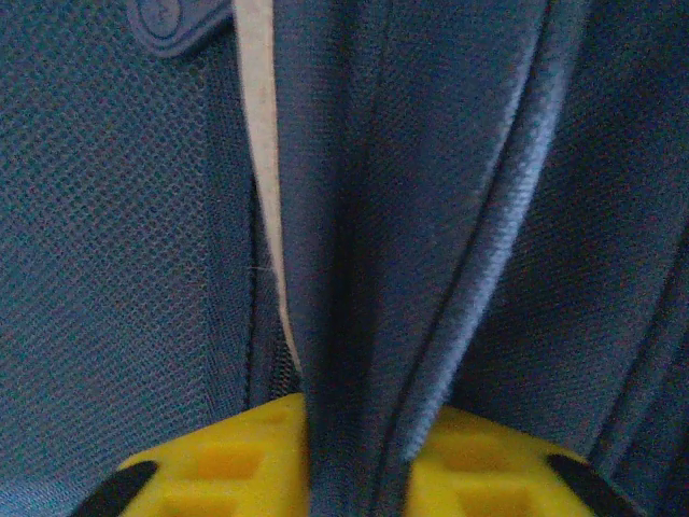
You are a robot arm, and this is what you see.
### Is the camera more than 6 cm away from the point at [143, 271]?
yes

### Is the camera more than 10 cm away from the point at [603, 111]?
no

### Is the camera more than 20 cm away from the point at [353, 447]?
no

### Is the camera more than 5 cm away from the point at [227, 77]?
yes

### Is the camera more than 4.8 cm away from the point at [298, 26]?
yes

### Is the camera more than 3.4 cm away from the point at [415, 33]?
yes

